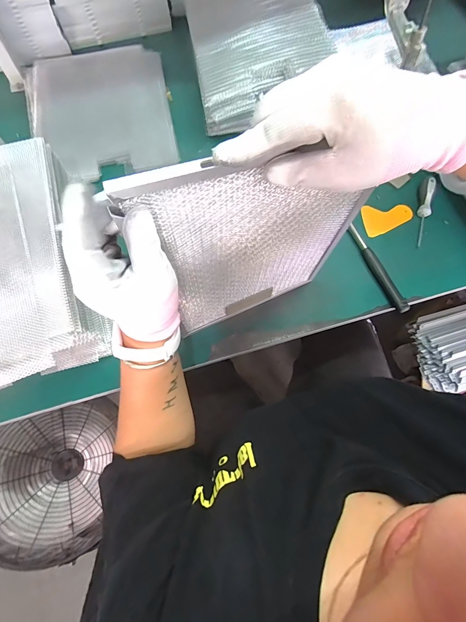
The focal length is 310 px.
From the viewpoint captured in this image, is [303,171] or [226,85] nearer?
[303,171]

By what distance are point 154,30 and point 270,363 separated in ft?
3.478

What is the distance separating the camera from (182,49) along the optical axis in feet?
2.437

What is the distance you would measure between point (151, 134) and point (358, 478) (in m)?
0.702

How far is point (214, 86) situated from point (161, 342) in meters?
0.548

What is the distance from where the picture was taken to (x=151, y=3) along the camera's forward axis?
72.0cm

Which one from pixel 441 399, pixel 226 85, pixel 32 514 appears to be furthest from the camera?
pixel 32 514

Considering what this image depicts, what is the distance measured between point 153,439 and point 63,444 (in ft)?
2.343

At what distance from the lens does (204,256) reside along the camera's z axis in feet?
1.084

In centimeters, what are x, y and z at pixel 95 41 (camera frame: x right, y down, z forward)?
(-33.6, -65.8, 76.0)

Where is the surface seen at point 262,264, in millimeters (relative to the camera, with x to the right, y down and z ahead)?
(39, -61, 412)

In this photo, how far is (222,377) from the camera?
0.764m

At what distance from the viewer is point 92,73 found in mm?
715

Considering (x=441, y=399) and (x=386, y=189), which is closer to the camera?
(x=441, y=399)

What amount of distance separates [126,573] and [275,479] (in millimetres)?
128

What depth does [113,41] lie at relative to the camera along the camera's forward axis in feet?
2.532

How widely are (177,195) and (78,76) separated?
2.352ft

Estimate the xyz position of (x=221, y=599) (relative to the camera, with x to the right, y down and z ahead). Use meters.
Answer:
(-0.007, 0.173, 0.186)

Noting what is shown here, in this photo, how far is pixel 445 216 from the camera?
0.610 meters

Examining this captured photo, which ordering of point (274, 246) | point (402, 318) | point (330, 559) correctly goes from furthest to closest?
point (402, 318) → point (274, 246) → point (330, 559)

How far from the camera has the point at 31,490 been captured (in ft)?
2.673

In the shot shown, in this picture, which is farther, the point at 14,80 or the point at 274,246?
the point at 14,80

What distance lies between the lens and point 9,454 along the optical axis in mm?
820
